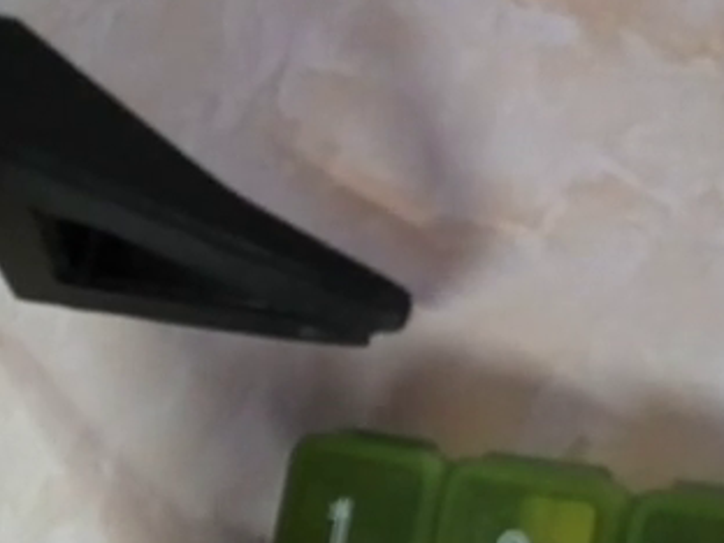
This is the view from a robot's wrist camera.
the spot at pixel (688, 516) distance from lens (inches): 5.5
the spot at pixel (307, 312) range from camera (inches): 7.6
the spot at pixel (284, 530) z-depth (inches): 7.0
